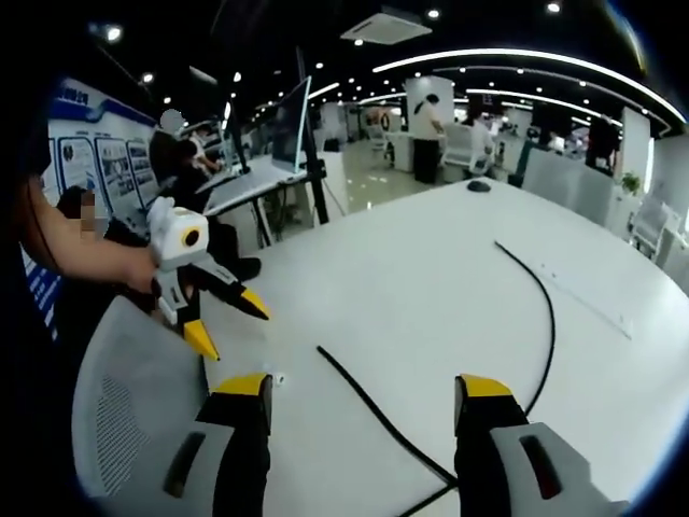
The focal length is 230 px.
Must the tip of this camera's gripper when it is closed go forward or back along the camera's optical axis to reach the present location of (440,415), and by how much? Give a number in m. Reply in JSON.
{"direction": "forward", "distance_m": 0.068}

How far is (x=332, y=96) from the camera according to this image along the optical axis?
15.192 ft

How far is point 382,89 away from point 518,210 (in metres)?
6.162

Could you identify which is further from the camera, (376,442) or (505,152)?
(505,152)

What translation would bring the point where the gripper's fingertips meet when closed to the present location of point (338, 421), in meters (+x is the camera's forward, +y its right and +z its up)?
(0.078, -0.022, -0.103)

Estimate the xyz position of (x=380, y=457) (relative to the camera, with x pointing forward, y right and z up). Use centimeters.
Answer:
(16.6, 2.4, -18.6)

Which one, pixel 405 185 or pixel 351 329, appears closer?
pixel 351 329

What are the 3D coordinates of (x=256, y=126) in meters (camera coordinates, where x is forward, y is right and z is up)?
(4.345, -2.385, 3.406)

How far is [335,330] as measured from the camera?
311mm

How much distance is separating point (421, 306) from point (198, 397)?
0.356m

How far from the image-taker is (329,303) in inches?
14.07

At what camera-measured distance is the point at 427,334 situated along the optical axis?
0.937 ft

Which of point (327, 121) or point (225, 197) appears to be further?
point (327, 121)

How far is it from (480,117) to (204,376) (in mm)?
3841

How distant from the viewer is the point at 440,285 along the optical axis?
1.179 ft

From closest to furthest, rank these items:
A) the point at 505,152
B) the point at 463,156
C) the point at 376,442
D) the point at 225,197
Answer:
the point at 376,442
the point at 225,197
the point at 463,156
the point at 505,152

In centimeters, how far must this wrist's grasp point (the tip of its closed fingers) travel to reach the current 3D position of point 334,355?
16.2

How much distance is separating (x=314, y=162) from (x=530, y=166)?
0.926 meters

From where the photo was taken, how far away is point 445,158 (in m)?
2.447

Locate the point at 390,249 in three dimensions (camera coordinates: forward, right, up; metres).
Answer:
(0.466, 0.071, 0.038)

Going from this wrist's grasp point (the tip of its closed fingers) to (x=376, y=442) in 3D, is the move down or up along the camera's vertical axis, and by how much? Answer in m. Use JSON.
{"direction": "down", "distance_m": 0.114}

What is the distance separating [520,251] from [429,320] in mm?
302

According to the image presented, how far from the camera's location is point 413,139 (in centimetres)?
300.9

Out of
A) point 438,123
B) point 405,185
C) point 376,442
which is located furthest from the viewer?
point 405,185

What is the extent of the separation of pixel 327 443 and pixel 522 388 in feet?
0.762

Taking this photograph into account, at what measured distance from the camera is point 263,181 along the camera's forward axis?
515mm

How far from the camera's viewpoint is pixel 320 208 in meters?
0.723
